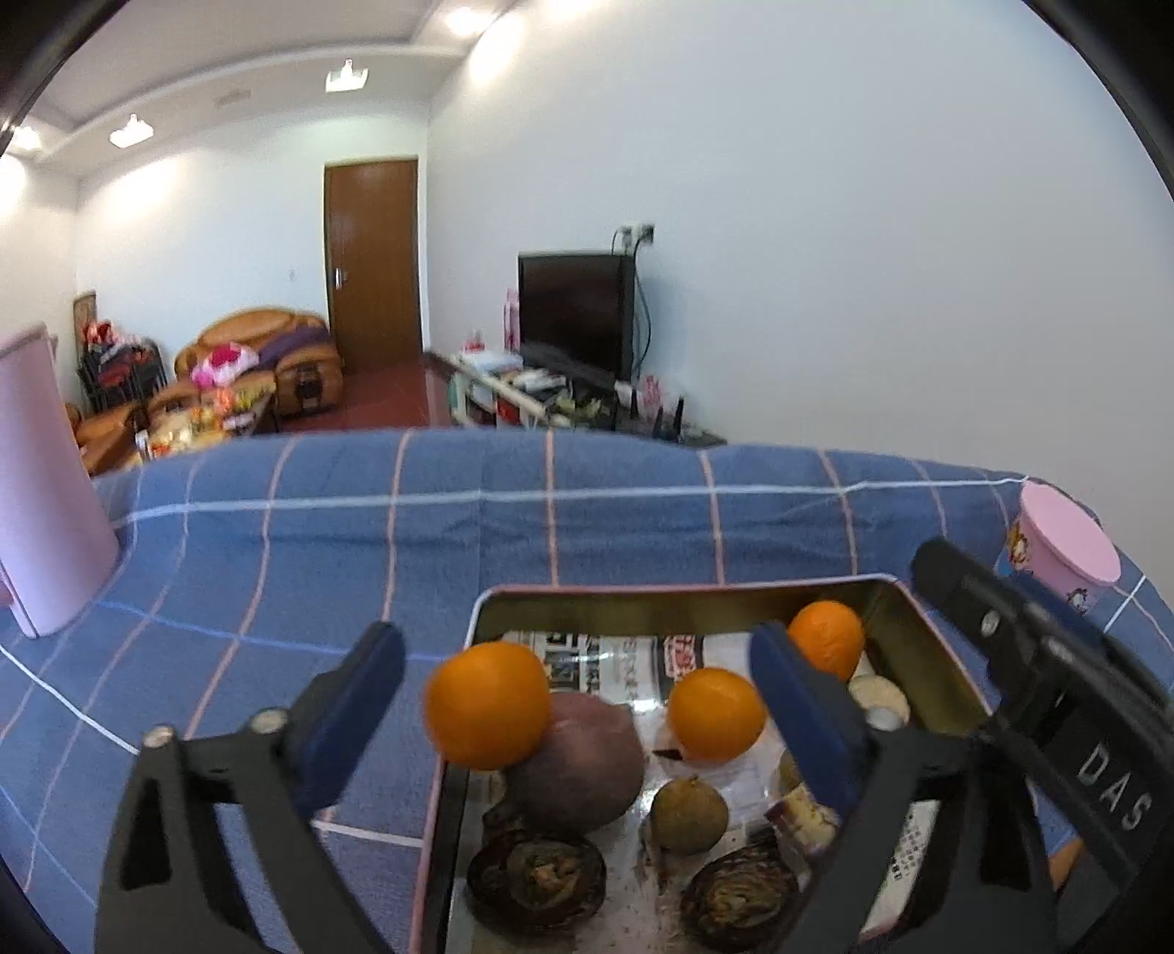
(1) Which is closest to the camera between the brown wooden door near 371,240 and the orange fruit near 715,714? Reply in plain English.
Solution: Comparing the brown wooden door near 371,240 with the orange fruit near 715,714, the nearer to the camera is the orange fruit.
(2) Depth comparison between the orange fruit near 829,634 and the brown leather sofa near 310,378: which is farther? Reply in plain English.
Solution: Of the orange fruit near 829,634 and the brown leather sofa near 310,378, the more remote from the camera is the brown leather sofa.
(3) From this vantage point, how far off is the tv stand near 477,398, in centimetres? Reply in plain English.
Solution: In this image, the depth of the tv stand near 477,398 is roughly 212.0 cm.
